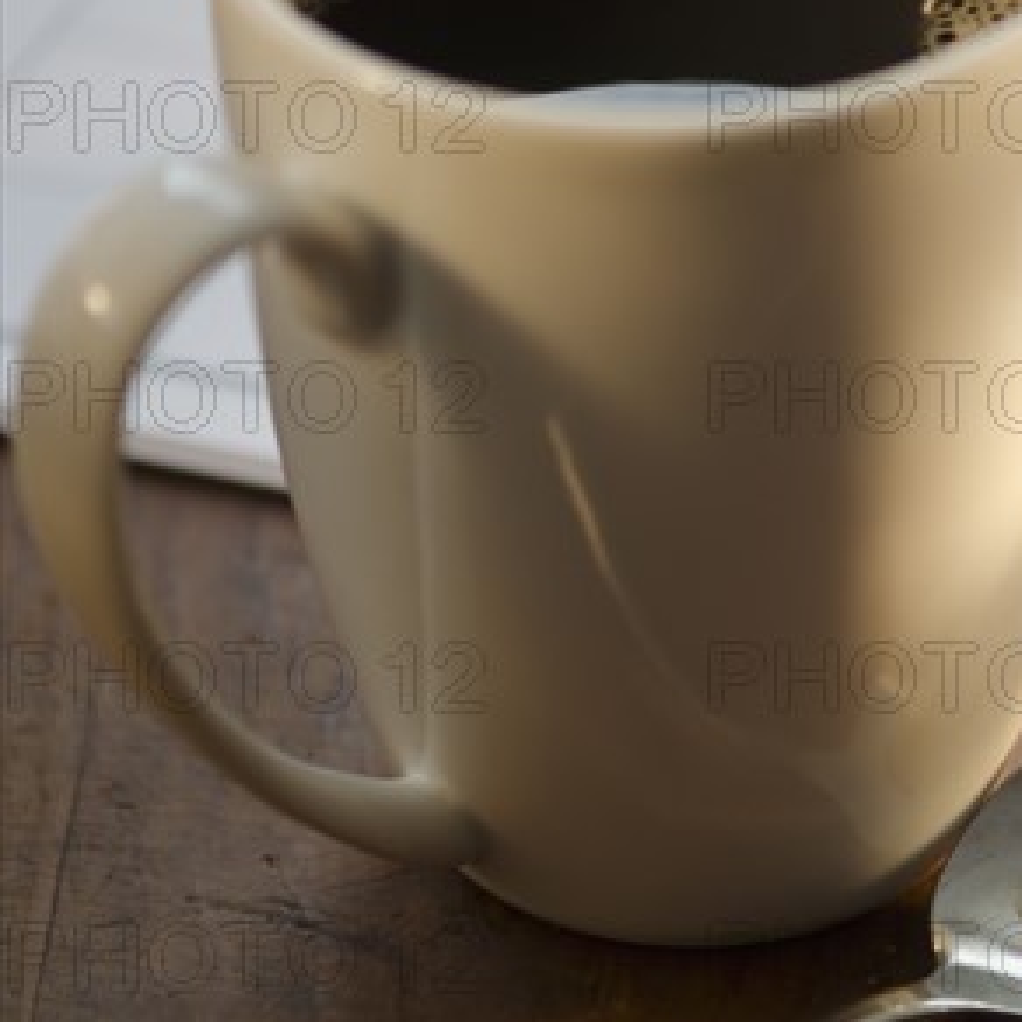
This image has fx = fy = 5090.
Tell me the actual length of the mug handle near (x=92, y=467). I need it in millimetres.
About 64 millimetres.
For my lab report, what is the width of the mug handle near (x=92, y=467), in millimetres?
I'd estimate 40 millimetres.
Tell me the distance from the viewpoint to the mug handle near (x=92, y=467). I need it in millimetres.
507 millimetres from the camera.
